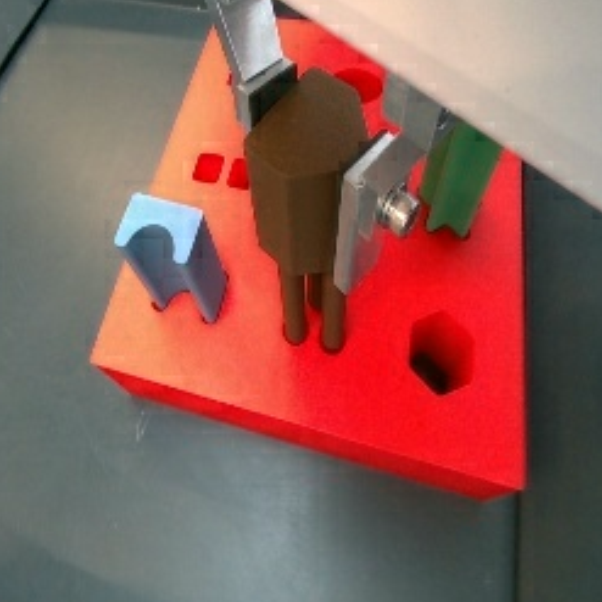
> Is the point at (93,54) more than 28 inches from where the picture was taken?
No
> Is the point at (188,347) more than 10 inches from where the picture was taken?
No
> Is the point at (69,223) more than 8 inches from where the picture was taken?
Yes
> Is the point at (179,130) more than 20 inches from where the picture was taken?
No
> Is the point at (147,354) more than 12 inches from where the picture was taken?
No
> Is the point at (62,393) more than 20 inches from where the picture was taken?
No
